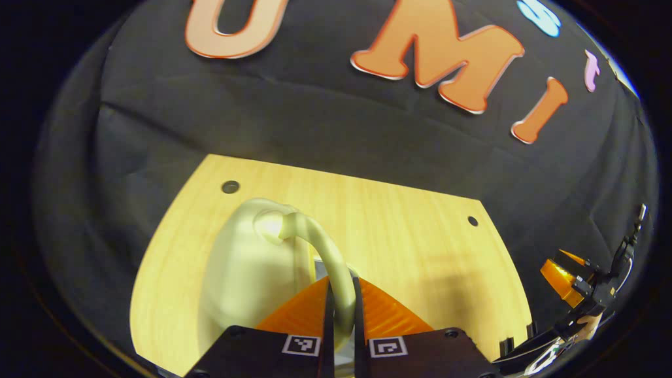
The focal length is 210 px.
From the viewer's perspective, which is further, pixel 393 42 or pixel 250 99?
pixel 250 99

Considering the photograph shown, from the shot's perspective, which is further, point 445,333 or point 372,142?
point 372,142

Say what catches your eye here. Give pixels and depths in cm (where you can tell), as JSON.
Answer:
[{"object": "light wooden bench", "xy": [411, 240], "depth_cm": 59.8}, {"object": "small pale yellow-green suitcase", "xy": [248, 267]}]

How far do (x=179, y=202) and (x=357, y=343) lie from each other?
646 millimetres

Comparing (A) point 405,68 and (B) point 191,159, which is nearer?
(A) point 405,68

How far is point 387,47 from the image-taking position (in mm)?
331

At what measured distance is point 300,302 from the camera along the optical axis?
104 mm

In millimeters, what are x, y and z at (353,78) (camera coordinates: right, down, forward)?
(38, -283, 412)

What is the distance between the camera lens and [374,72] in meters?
0.39

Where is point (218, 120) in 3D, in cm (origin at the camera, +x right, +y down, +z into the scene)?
(-36.0, -23.9, 53.5)

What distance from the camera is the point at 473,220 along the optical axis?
0.70 metres

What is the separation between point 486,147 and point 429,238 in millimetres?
374

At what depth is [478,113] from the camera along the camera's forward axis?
0.42 metres

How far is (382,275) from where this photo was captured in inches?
19.19

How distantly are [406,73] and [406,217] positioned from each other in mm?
507

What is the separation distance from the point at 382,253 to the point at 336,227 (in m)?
0.15

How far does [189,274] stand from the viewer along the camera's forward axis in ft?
1.18

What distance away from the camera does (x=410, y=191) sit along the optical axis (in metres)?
0.79
